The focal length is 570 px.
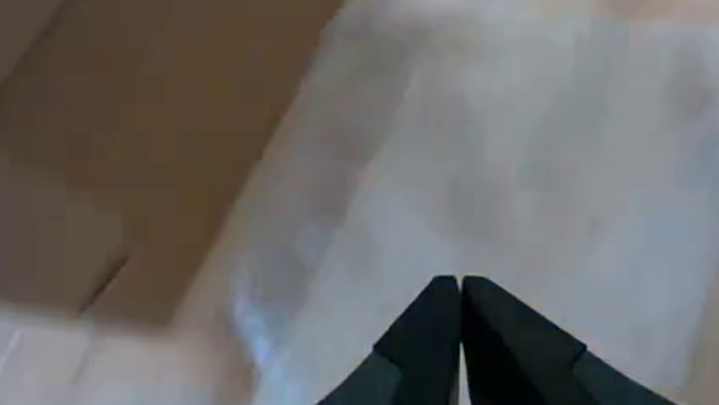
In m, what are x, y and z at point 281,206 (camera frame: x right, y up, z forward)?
(-0.042, -0.002, 0.319)

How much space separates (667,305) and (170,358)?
10.09 inches

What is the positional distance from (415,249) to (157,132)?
0.462ft

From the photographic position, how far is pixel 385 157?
322mm

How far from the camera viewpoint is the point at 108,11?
0.182 meters

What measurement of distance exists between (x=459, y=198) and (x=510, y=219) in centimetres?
3.0

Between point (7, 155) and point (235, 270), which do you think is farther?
point (235, 270)

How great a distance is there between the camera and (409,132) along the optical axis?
32.6cm

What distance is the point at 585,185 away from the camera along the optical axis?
30.5 cm

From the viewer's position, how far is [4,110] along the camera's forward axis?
16.4 centimetres

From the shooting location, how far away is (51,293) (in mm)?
217

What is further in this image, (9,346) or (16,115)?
(9,346)

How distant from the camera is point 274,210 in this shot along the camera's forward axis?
31.9cm

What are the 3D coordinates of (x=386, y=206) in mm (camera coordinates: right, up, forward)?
(16, -2, 313)

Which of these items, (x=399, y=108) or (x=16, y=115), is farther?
(x=399, y=108)

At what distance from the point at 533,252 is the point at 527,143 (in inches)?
2.50

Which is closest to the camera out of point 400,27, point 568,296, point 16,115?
point 16,115

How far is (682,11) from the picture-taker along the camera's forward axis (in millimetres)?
334

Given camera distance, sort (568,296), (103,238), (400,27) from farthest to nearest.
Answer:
(400,27), (568,296), (103,238)

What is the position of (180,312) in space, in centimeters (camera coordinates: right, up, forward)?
(-9.2, -5.7, 30.6)

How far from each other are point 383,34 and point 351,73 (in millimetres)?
33

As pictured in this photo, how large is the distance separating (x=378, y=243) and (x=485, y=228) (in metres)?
0.058

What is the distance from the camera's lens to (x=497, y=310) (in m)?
0.087
